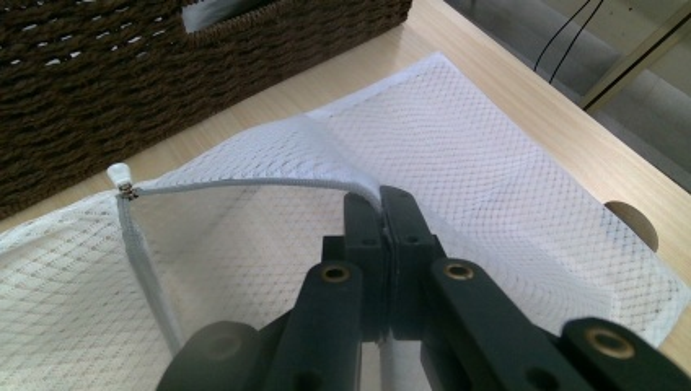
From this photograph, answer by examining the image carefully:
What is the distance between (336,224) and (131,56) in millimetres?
157

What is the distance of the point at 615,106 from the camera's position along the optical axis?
128.6cm

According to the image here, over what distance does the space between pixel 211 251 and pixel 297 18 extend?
0.580ft

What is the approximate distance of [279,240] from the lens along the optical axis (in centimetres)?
23.4

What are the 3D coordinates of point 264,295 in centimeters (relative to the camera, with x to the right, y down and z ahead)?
(-4.9, 6.2, 21.6)

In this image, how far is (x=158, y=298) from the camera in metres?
0.204

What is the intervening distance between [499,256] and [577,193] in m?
0.102

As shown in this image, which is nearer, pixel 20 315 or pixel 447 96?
pixel 20 315

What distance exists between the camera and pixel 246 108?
283mm

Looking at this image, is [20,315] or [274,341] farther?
[20,315]

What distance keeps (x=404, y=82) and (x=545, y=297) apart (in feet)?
0.684

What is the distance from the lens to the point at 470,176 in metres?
0.283

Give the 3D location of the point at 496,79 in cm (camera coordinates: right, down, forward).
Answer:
(14.8, -11.4, 34.5)

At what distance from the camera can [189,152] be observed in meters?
0.258

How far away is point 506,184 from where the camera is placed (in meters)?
0.285

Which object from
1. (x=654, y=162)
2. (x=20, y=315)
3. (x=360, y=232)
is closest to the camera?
(x=360, y=232)

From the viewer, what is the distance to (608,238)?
0.273m
